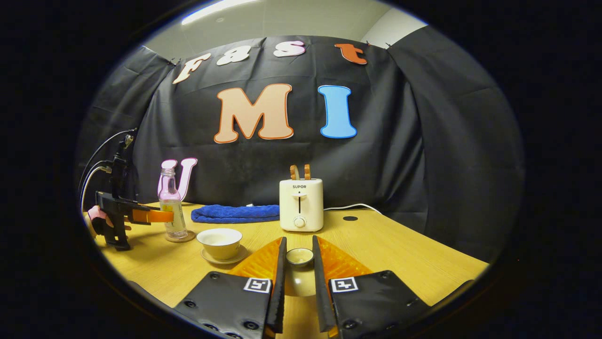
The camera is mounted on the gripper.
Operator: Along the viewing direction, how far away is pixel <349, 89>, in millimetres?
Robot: 643mm
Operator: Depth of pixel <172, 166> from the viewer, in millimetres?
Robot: 660mm
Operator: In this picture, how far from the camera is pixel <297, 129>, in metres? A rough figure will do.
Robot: 0.66m
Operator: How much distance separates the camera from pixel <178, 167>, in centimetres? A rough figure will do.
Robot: 67cm
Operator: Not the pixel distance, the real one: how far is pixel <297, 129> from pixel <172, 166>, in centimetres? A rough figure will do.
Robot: 78cm
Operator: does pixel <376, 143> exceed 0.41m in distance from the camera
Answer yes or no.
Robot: yes
